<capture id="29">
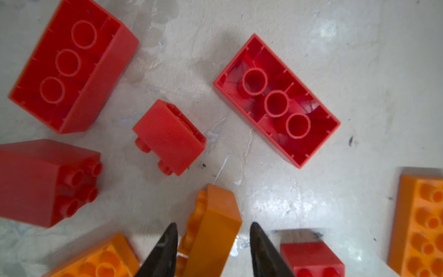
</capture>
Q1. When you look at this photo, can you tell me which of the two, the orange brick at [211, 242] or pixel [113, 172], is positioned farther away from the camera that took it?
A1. pixel [113, 172]

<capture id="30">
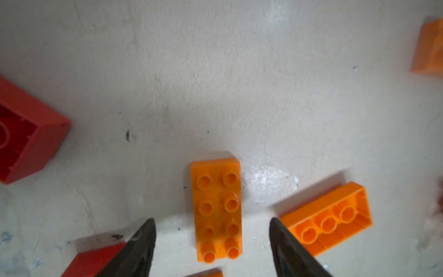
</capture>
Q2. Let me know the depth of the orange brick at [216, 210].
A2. approximately 10.4 centimetres

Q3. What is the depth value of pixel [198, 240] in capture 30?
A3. approximately 10.6 centimetres

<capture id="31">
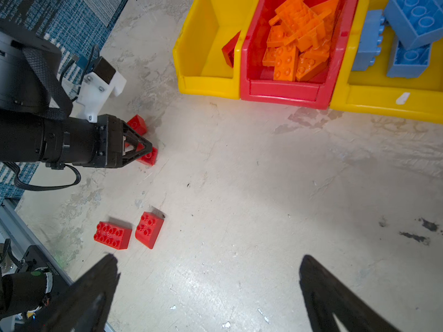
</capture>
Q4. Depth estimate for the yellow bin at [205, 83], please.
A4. approximately 31.0 centimetres

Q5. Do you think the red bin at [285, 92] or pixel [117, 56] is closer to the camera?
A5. the red bin at [285, 92]

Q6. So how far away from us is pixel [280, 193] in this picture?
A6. approximately 26.7 centimetres

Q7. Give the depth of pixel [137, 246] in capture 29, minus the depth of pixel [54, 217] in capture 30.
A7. 2.3 centimetres

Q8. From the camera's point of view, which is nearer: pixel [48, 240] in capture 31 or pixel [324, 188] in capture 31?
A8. pixel [324, 188] in capture 31

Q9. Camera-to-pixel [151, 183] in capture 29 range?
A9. approximately 11.3 centimetres

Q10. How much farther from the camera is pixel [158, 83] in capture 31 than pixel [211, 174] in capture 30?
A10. 30.6 centimetres

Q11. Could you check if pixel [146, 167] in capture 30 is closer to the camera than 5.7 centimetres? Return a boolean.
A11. false

